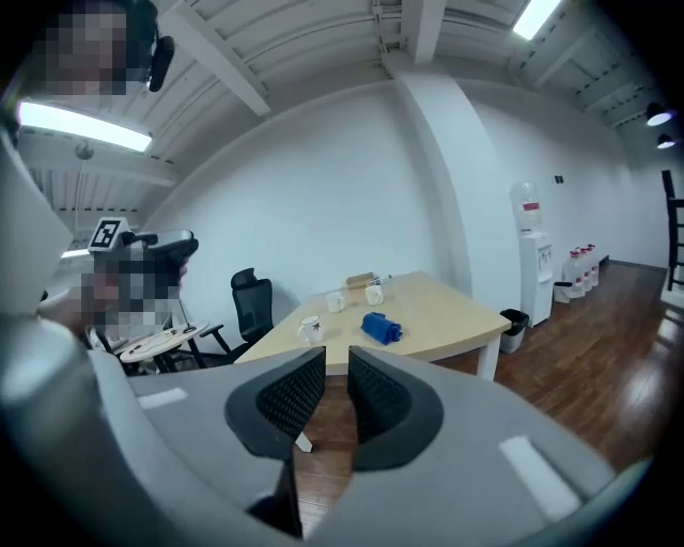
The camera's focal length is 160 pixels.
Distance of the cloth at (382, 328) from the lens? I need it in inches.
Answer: roughly 18.7 inches
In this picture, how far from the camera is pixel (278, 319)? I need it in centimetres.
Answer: roughly 159.2 centimetres
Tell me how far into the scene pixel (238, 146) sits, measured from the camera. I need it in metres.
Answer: roughly 1.373 metres
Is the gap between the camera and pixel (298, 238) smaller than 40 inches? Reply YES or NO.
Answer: NO
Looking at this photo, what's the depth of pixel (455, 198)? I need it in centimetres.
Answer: roughly 92.2 centimetres
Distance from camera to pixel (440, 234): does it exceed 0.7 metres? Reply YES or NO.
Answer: YES
